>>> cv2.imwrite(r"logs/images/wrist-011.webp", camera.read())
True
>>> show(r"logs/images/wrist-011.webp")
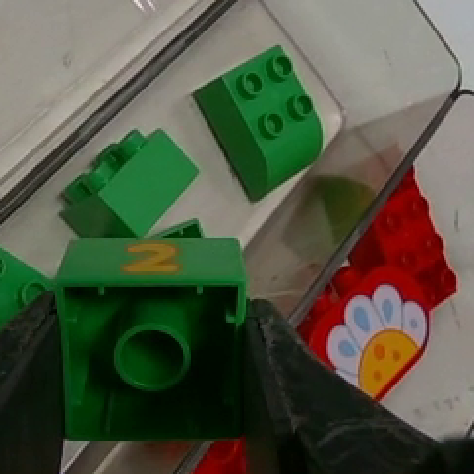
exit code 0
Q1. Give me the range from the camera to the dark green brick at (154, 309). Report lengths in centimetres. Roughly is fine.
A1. 13

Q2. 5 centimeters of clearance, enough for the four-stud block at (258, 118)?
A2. Yep

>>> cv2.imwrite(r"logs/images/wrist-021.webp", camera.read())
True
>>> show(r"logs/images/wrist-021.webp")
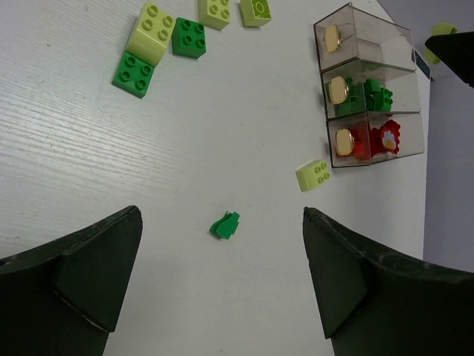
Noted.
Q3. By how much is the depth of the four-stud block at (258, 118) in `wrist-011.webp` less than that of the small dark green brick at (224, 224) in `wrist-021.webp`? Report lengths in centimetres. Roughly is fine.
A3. 5

